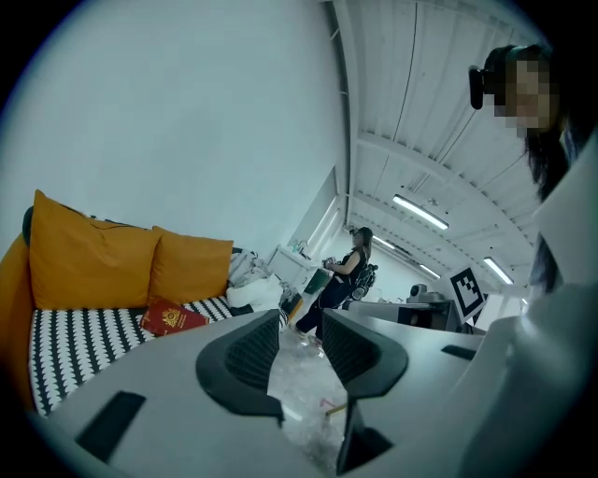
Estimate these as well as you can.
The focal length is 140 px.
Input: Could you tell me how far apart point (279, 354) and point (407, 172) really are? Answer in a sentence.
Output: A string stretched from point (279, 354) to point (407, 172) would measure 3.16 m.
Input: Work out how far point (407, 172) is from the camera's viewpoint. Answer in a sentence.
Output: Seen from the camera, point (407, 172) lies at a depth of 1.93 m.
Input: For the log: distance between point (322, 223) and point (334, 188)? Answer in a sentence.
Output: The straight-line distance between point (322, 223) and point (334, 188) is 1.00 m.
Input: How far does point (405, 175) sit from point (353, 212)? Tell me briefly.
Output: Straight-line distance, point (353, 212) to point (405, 175): 2.98 m.
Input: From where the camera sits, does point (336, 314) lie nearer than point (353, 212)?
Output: yes
